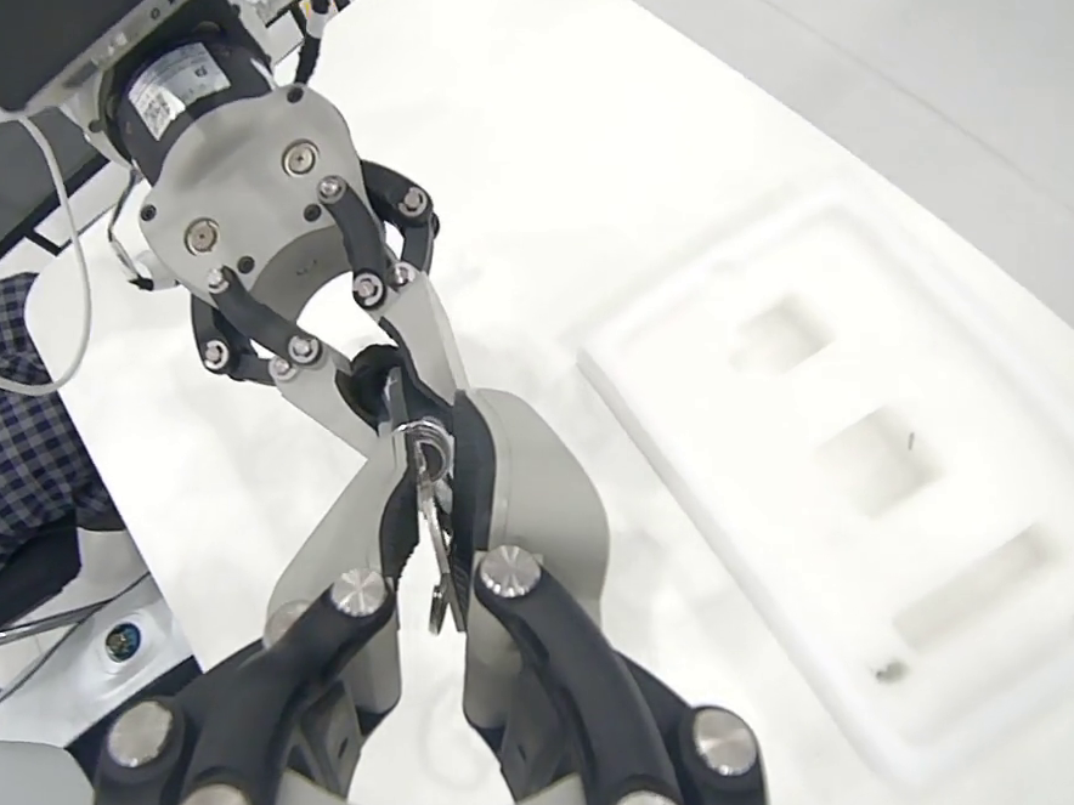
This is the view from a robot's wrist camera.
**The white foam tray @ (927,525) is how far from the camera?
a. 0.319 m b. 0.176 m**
a. 0.319 m

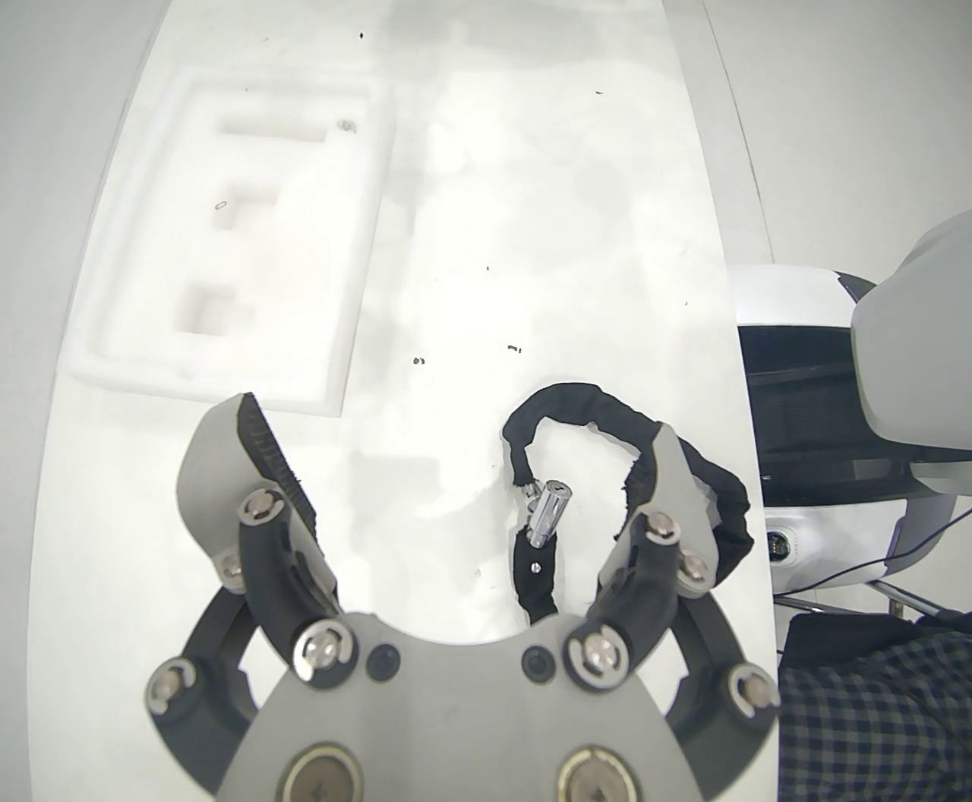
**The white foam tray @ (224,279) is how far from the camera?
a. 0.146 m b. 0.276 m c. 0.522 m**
b. 0.276 m

